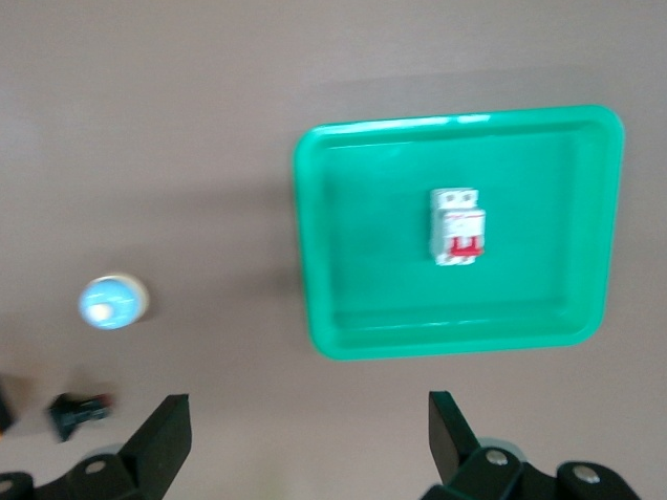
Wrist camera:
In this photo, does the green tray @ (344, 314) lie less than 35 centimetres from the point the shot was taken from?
No
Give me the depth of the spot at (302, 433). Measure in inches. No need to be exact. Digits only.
21
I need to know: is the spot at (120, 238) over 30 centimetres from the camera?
Yes
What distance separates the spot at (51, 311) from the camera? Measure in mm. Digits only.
492
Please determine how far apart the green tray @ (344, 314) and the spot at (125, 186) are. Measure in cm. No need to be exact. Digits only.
29
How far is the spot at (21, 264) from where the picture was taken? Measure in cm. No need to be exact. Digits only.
48
